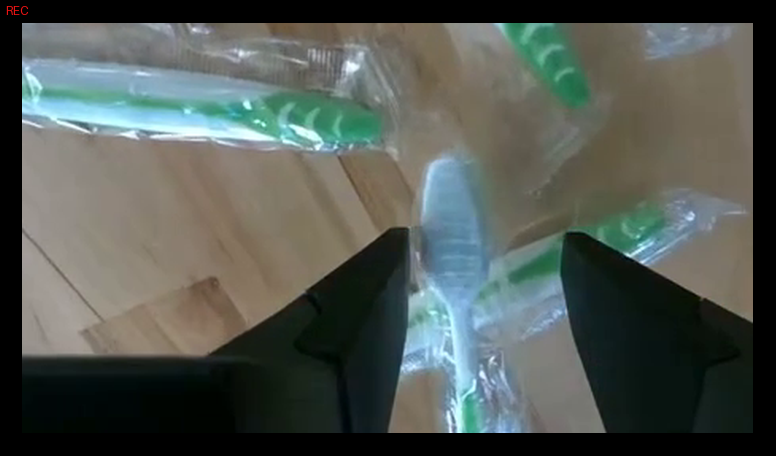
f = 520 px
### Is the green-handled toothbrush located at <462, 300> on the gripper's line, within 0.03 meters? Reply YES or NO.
YES

